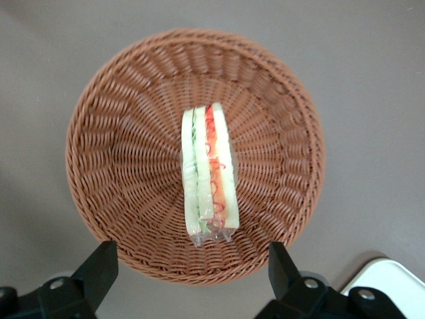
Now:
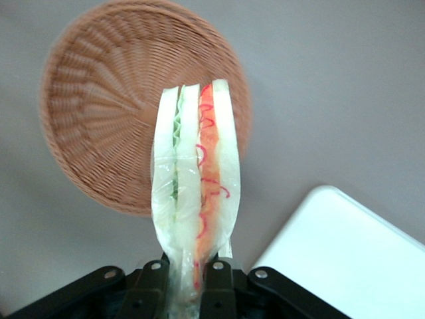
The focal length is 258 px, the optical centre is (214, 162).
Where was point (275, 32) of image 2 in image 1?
[347, 82]
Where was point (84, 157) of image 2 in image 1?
[111, 204]
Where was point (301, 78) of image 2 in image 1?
[370, 134]
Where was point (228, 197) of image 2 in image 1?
moved
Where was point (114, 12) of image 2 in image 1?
[175, 43]
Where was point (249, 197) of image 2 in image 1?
[297, 263]
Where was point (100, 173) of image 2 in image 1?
[127, 224]
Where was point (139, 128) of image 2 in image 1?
[179, 174]
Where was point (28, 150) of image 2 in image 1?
[39, 187]
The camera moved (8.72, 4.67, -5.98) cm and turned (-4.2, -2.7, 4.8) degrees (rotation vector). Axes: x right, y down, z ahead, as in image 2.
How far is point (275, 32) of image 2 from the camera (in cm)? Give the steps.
In image 1: (347, 82)
Lens distortion: small
With the camera's turn undone = (347, 82) rotated by (4.2, 2.7, -4.8) degrees = (358, 46)
Shift in x = 358 - 275 = 83 px
Pixels from centre = 358 - 214 = 144 px
Depth = (focal length × move right - pixels from centre × move ahead) / shift = (258 × 8.72 - 144 × (-5.98)) / 83 = (2249.76 - (-861.12)) / 83 = 3110.88 / 83 = 37.5 cm
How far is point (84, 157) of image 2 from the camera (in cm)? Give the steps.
In image 1: (111, 204)
Lens distortion: small
With the camera's turn undone = (111, 204) rotated by (4.2, 2.7, -4.8) degrees = (129, 192)
Shift in x = 129 - 84 = 45 px
Pixels from centre = 129 - 214 = -85 px
Depth = (focal length × move right - pixels from centre × move ahead) / shift = (258 × 8.72 - (-85) × (-5.98)) / 45 = (2249.76 - 508.3) / 45 = 1741.46 / 45 = 38.7 cm
